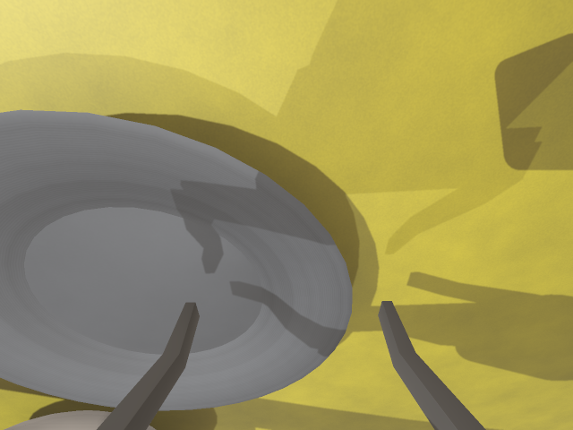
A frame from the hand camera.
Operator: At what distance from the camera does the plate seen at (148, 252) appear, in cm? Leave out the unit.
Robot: 13.1
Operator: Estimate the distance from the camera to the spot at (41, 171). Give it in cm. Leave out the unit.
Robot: 9.6
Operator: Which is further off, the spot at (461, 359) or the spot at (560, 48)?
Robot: spot at (461, 359)
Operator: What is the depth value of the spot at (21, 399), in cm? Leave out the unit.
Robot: 21.8
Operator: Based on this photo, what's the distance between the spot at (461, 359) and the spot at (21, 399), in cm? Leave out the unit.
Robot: 32.7
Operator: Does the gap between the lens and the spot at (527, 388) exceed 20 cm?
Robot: Yes
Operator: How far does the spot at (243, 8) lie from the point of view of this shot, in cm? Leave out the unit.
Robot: 8.3
